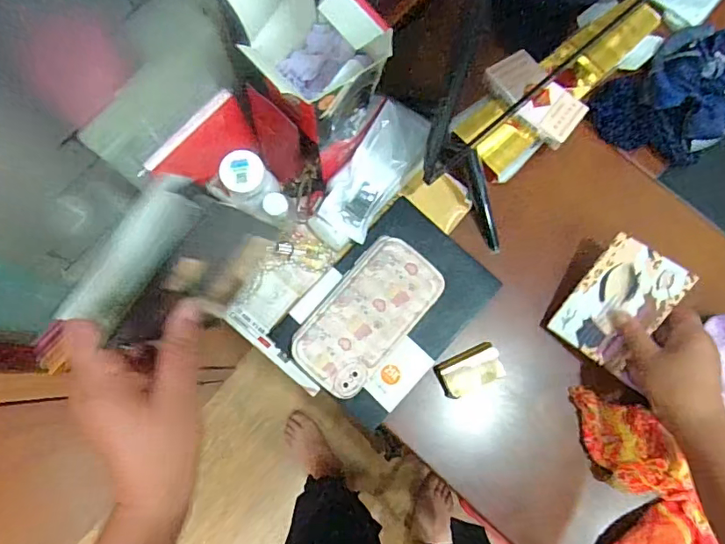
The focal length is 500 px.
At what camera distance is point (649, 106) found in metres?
0.558

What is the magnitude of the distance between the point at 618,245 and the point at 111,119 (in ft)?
1.532

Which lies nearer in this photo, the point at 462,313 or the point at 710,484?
the point at 710,484

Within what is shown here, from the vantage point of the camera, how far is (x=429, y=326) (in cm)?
52.8

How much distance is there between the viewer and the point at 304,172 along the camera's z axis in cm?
55.9

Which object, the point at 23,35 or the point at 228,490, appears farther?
the point at 228,490

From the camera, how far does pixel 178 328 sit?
1.033ft

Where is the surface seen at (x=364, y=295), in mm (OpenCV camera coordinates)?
(2, 23, 500)

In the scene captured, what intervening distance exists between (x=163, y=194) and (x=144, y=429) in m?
0.140

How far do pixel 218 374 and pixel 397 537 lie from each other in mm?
588

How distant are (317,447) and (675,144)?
3.273ft

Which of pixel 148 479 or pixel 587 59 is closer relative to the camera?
pixel 148 479

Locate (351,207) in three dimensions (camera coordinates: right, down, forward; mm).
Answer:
(-12, -68, 526)

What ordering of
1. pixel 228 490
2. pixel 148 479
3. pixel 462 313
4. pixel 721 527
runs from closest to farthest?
pixel 148 479
pixel 721 527
pixel 462 313
pixel 228 490

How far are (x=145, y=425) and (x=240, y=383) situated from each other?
3.272 ft

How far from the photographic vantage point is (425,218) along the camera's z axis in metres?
0.544

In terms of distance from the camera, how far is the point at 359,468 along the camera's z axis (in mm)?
1235

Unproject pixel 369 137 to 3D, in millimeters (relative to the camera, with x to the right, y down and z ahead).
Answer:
(8, -140, 517)

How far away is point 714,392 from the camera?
41.0cm

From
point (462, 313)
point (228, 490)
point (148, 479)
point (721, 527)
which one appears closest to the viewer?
point (148, 479)

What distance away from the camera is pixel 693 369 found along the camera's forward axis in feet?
1.396

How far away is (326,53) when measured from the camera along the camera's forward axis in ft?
1.435

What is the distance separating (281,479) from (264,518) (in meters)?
0.101
